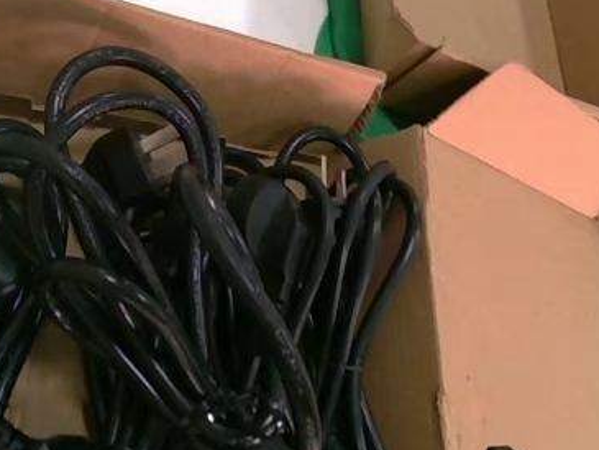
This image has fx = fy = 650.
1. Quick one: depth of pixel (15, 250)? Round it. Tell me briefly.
Looking through the camera, pixel (15, 250) is about 0.21 meters away.
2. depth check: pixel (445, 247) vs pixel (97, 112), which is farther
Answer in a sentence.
Between pixel (445, 247) and pixel (97, 112), the one lying at greater depth is pixel (445, 247).
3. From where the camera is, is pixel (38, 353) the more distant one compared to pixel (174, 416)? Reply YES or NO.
YES
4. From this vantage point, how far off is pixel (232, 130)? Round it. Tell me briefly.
Judging by eye, pixel (232, 130) is 0.28 meters from the camera.
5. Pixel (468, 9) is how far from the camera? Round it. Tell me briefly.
Along the camera's viewing axis, pixel (468, 9) is 0.43 meters out.
